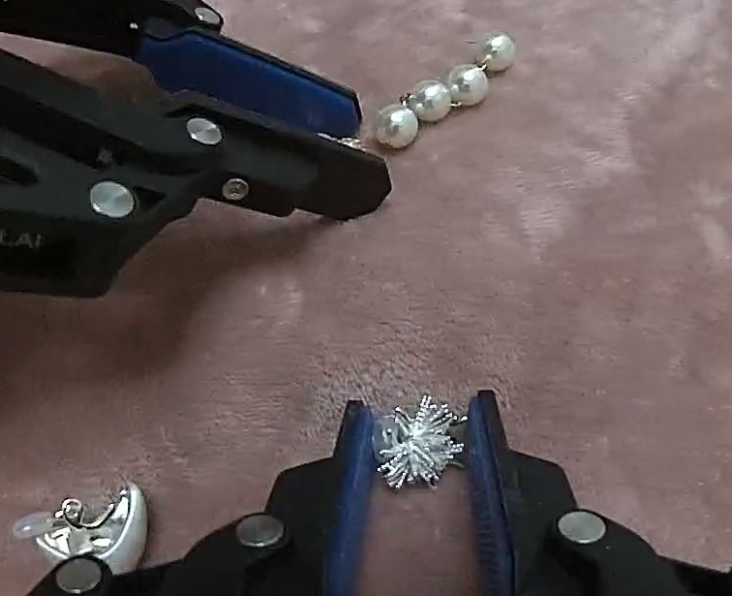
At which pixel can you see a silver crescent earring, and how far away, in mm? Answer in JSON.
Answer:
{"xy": [99, 527], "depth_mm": 104}

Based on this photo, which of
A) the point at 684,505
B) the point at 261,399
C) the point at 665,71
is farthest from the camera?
the point at 665,71

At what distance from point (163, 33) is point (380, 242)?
0.07 metres

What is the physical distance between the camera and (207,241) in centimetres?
13.8

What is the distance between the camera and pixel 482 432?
10.2cm

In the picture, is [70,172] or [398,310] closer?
[70,172]

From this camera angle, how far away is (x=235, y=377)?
4.80 inches

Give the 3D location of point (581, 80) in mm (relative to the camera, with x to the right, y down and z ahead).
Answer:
(63, -64, 159)

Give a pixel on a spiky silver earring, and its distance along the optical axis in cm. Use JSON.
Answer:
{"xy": [420, 445], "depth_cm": 10.9}

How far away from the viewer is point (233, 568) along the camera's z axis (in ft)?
0.24

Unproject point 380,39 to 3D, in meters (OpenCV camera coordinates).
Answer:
(0.003, -0.079, 0.170)

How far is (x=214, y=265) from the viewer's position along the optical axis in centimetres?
13.5

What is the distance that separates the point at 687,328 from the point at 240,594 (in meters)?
0.10

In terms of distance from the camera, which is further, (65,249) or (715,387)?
(715,387)

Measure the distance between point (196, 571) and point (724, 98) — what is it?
0.19m

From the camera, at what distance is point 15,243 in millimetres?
75

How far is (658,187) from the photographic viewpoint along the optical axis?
0.452ft

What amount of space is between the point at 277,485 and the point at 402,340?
0.04 meters

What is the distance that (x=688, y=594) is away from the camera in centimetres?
6.7
